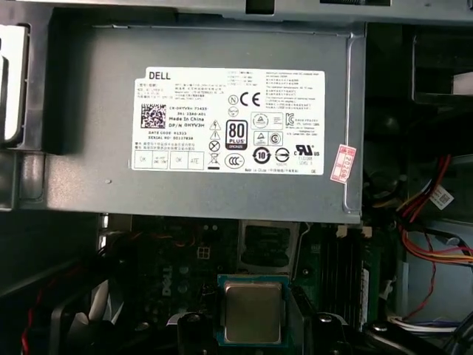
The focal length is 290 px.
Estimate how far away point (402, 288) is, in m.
0.263
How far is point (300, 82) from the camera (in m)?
0.118
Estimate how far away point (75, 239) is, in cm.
18.1
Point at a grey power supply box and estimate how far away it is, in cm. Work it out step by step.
Position in the image: (229, 88)
Edge pixels: (62, 111), (362, 124)
Span in the image = √((362 - 62)² + (124 - 111)²) = 300 px
Actual span ≈ 12.2 cm
Depth = focal length · actual span / span in the image = 290 · 12.2 / 300 = 11.8 cm
